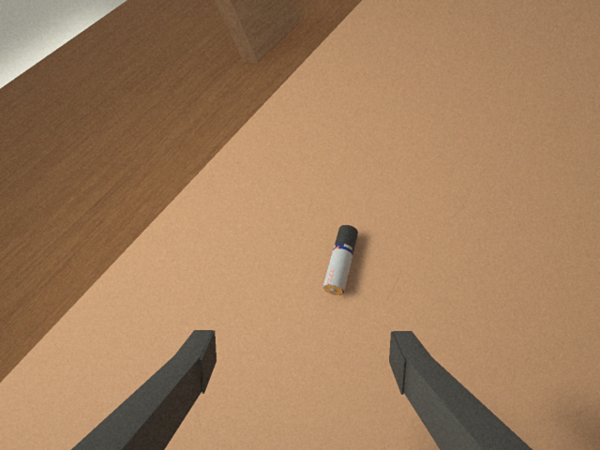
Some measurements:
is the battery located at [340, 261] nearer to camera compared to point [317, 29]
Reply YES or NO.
YES
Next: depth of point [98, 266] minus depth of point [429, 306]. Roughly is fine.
By about 46 inches.
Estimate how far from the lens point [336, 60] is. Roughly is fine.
Its depth is about 18 inches.
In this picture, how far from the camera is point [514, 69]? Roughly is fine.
Looks like 14 inches.
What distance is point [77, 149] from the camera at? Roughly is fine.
It's roughly 83 inches from the lens.
